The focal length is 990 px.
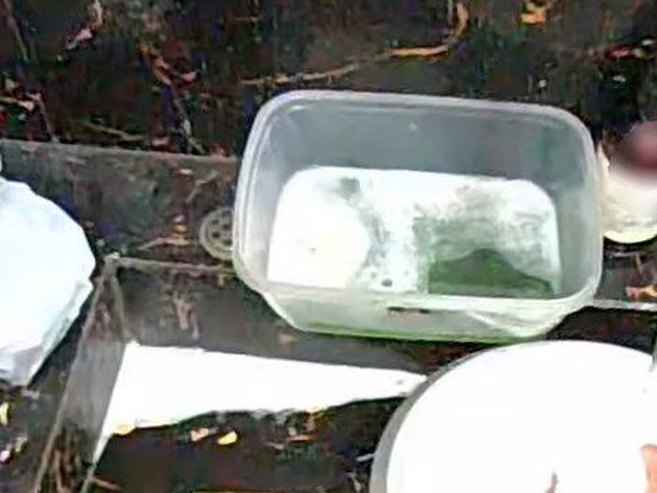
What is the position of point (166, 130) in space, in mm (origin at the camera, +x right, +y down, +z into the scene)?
(-117, -84, 741)

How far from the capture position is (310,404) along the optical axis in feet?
2.55

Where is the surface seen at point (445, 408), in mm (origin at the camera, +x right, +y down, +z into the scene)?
(75, 104, 626)

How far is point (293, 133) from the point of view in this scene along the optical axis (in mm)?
717

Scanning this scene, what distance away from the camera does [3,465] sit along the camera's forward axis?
0.62 metres

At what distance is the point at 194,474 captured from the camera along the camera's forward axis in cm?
73.0

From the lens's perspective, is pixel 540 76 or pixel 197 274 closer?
pixel 540 76

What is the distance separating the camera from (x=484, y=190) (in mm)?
719

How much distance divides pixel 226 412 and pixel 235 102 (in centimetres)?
23.6

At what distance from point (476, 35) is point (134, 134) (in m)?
0.27

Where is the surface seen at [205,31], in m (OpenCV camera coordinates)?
(-0.080, -0.141, 0.669)

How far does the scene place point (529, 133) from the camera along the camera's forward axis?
27.06 inches

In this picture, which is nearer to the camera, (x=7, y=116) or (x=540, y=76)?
(x=540, y=76)

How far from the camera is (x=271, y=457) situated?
74.5 centimetres

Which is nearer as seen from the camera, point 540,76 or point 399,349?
point 540,76

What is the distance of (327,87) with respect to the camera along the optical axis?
684mm

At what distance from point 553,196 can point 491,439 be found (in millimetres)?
195

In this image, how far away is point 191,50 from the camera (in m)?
0.68

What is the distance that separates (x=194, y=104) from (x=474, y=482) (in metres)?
0.33

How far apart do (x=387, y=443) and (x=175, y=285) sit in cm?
21.8

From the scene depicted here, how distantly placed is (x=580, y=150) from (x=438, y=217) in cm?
11.2
